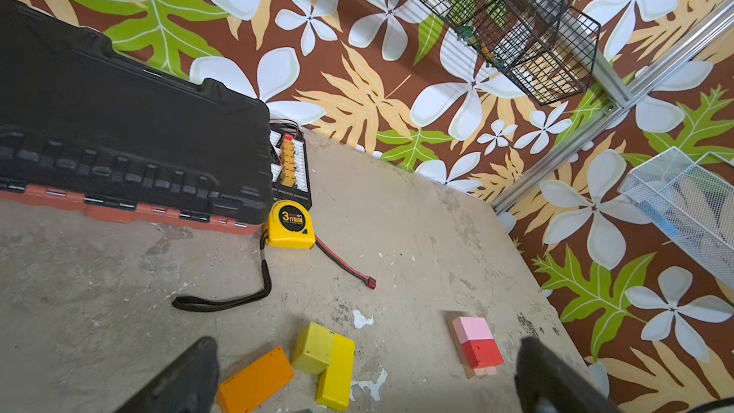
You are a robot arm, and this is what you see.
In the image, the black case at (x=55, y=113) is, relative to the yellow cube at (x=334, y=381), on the left.
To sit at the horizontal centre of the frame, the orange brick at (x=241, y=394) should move right.
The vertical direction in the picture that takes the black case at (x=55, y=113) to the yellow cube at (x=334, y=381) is down.
